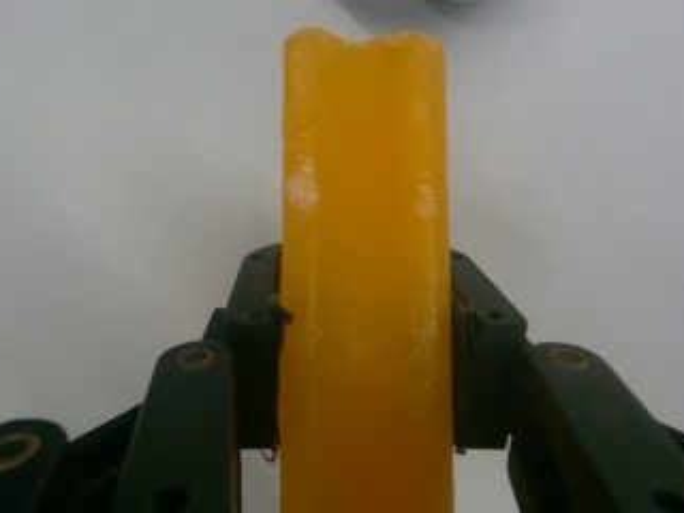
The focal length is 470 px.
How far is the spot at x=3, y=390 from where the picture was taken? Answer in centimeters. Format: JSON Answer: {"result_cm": 17.8}
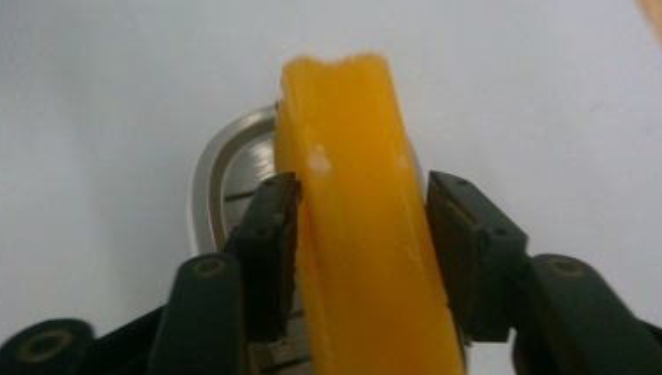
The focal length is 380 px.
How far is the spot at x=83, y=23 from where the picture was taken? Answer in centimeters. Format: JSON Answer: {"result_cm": 20.1}
